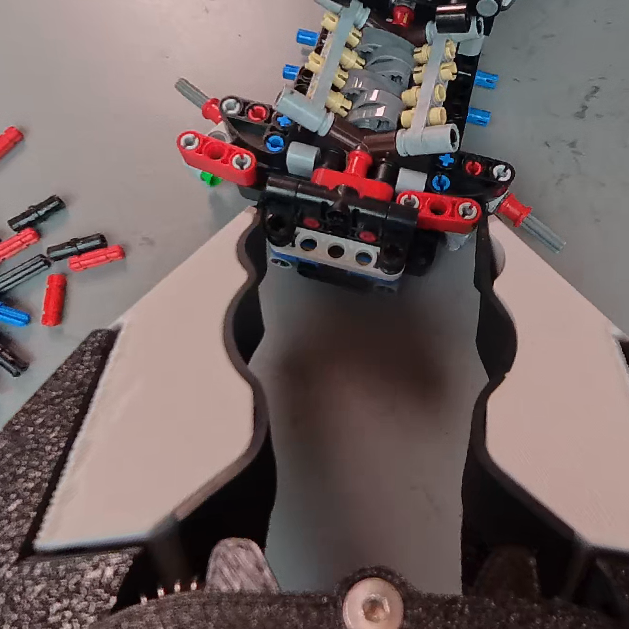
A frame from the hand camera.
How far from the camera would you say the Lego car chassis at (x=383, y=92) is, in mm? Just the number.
144
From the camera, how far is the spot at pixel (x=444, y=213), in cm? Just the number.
13.6
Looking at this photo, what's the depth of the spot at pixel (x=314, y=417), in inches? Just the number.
6.2
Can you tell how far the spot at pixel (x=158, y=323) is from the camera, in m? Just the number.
0.098
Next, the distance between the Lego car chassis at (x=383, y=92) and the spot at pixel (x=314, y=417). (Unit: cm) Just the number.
9.6
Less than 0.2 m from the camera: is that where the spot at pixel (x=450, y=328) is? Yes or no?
Yes.
